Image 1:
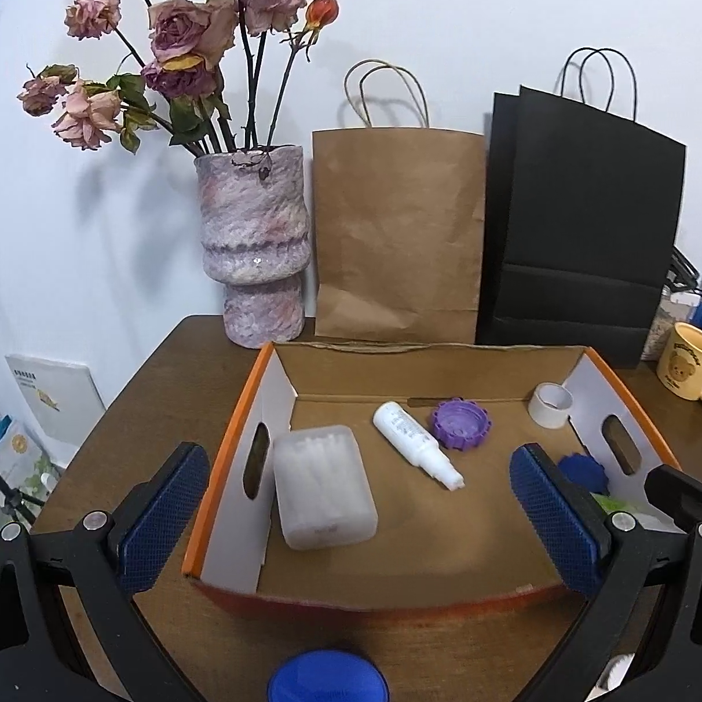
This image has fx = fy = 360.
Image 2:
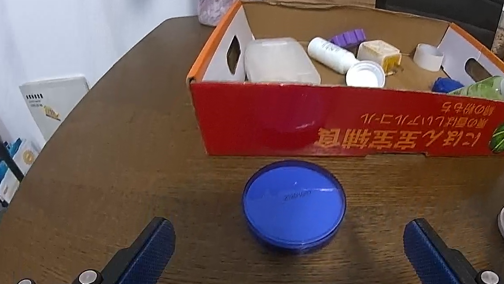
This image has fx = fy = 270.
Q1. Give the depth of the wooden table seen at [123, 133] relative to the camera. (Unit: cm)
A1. 23.0

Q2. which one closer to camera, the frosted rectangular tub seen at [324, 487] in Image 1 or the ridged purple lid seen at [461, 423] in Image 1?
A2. frosted rectangular tub

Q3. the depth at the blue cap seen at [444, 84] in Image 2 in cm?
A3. 28.9

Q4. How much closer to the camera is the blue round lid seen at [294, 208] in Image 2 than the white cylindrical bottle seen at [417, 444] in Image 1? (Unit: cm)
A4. 11.1

